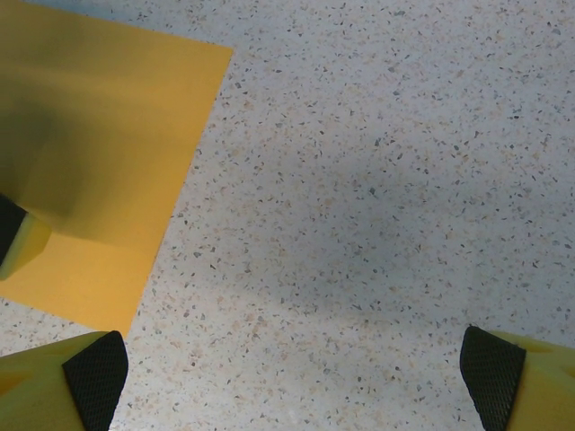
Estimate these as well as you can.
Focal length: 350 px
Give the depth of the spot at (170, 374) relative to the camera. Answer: 19.4 cm.
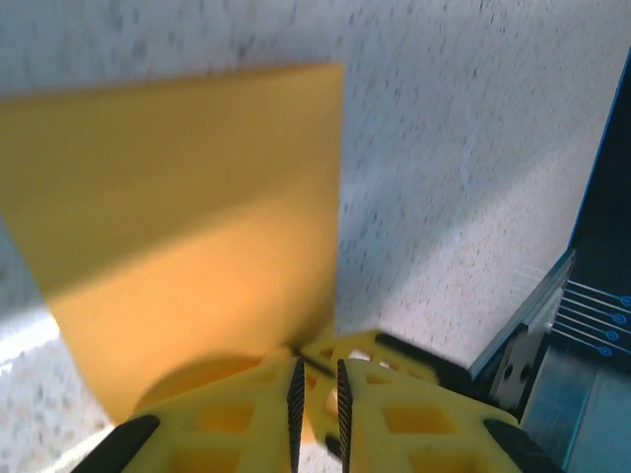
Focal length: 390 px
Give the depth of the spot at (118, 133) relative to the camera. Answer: 9.3 cm.
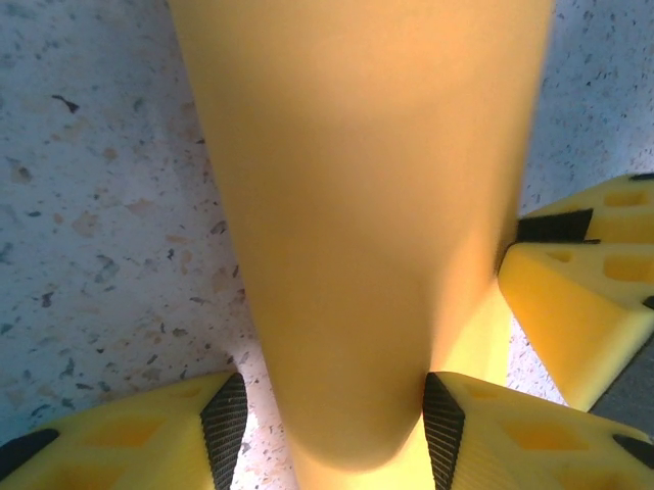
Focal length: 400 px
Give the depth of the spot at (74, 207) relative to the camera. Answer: 6.4 cm.
